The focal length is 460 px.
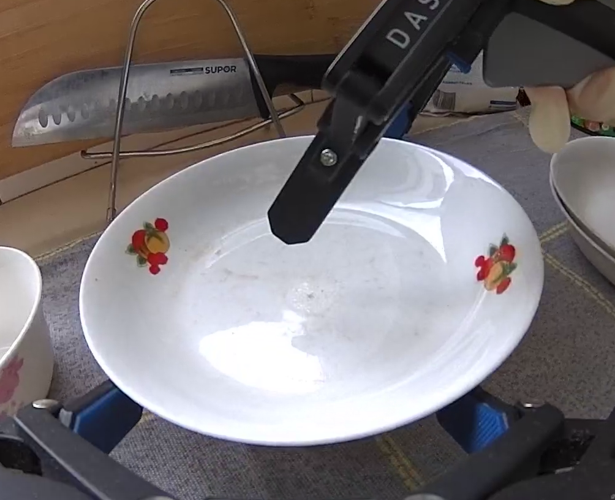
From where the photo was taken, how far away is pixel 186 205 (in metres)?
0.21

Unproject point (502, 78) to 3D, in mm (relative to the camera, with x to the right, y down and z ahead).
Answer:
(79, -70, 164)

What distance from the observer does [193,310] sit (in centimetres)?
17.0

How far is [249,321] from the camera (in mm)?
168

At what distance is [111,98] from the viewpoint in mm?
275

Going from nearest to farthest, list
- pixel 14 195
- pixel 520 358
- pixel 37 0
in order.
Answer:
pixel 520 358 → pixel 37 0 → pixel 14 195

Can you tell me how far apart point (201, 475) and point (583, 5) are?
237mm

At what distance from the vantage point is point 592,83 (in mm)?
152

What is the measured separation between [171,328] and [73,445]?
0.288 feet

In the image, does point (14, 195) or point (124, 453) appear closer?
point (124, 453)

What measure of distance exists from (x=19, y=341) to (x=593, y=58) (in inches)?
9.87

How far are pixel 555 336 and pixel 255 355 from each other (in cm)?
14.7

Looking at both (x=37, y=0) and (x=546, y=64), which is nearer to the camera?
(x=546, y=64)

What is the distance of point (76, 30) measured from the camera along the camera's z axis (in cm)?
25.7

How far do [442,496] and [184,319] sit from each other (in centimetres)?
12.4

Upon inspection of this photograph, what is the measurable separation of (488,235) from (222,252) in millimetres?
113

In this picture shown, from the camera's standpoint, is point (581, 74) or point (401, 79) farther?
point (581, 74)

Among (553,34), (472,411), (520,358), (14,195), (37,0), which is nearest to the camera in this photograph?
(472,411)

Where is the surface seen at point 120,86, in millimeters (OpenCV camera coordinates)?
(-122, -109, 271)

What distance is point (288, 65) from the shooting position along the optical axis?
31.0 cm

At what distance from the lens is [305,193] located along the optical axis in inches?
5.91

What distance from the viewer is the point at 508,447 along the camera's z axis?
74mm

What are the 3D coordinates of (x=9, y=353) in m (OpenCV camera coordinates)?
(-0.109, 0.037, 0.138)
